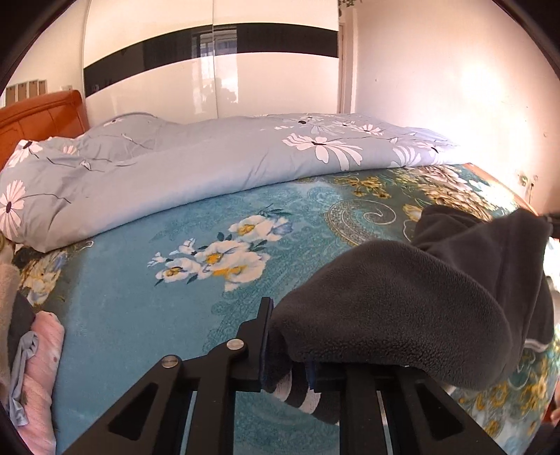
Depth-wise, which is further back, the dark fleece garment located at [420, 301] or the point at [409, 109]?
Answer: the point at [409, 109]
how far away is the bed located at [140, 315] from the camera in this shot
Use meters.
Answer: around 0.224 meters
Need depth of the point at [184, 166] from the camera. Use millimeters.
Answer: around 453 millimeters
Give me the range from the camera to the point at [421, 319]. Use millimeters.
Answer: around 67 millimeters
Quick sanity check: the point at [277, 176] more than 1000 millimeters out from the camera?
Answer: no
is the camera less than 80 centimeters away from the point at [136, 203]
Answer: yes
